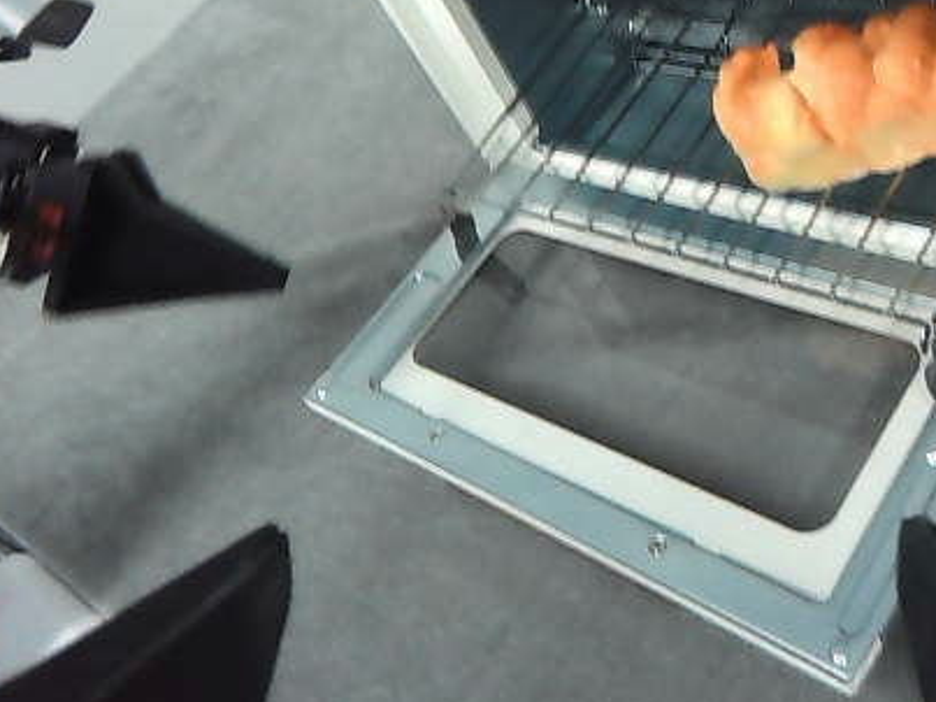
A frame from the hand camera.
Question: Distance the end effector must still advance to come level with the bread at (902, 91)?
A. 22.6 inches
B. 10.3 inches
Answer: B

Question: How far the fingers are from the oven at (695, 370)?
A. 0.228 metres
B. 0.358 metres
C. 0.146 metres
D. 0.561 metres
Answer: B

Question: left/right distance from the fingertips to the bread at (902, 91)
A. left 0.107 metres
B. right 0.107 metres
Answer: B

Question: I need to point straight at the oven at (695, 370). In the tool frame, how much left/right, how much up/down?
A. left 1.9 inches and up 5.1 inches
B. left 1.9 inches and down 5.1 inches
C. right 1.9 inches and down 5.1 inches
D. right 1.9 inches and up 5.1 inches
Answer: C

